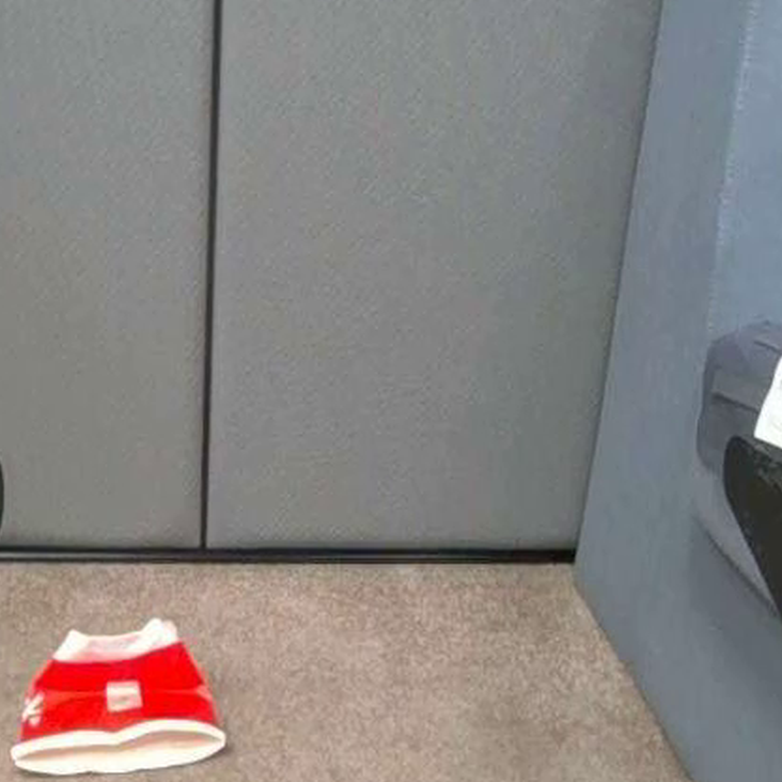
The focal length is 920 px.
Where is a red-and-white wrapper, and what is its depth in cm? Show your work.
Pixel: (115, 705)
Edges: (22, 714), (204, 686)
Size in pixels = sqrt((204 - 22)**2 + (714 - 686)**2) = 184 px
Real size ~ 15.6 cm
Depth = focal length * real size / size in pixels = 920 * 15.6 / 184 = 78.0 cm
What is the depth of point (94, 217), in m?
0.865
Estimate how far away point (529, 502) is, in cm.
105.6
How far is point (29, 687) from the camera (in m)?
0.836
